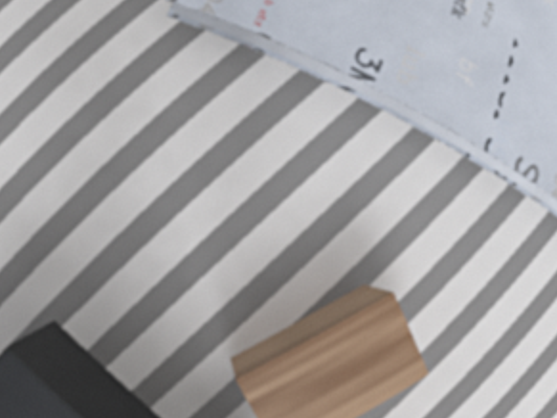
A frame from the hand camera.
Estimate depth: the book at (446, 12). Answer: 168 mm
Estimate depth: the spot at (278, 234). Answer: 166 mm
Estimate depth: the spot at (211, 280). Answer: 162 mm
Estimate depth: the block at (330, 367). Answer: 139 mm
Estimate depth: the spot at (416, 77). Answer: 163 mm
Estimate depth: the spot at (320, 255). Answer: 168 mm
